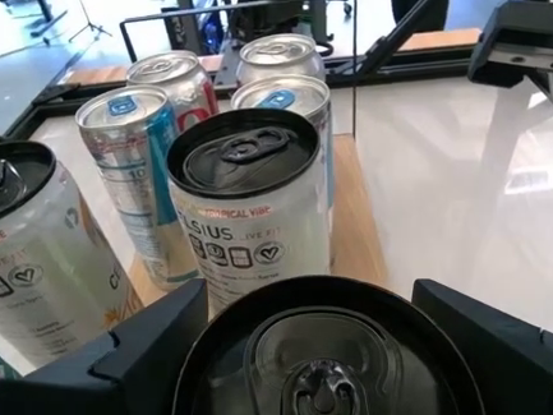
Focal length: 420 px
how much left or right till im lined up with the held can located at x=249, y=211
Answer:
left: 0.7 inches
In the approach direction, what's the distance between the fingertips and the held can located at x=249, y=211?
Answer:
1.4 inches
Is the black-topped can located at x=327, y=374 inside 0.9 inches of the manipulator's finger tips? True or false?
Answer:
false
